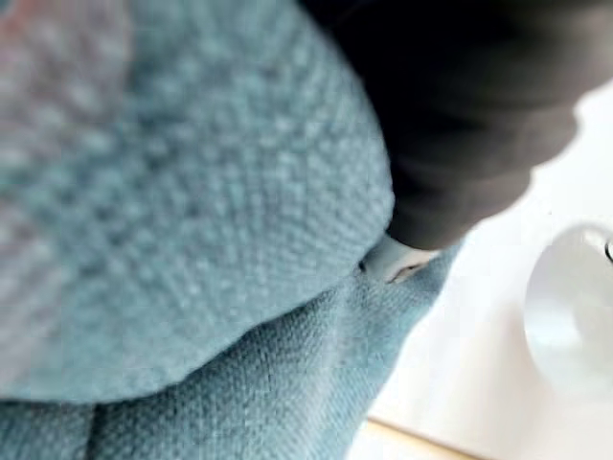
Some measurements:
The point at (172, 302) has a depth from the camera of 2.0 inches.
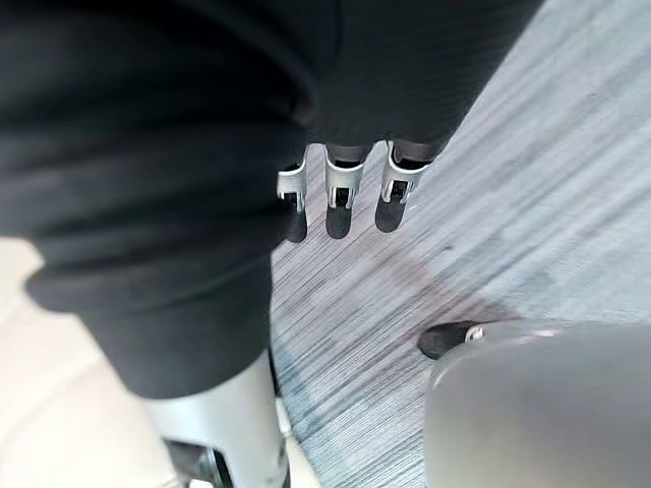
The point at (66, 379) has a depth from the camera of 15.9 inches.
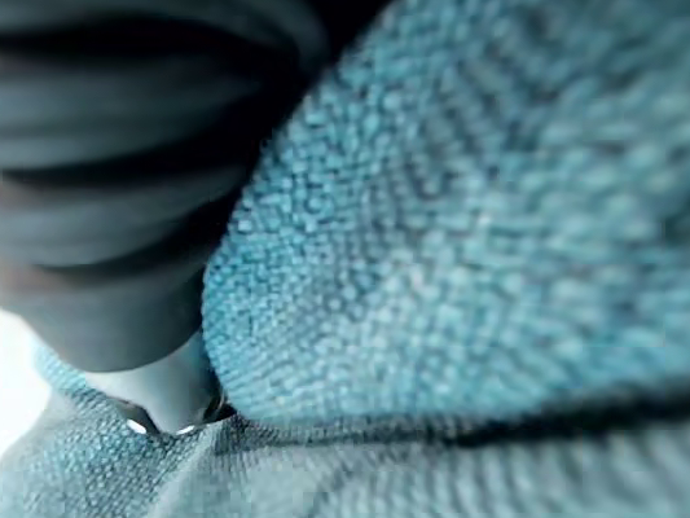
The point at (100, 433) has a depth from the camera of 3.1 inches.
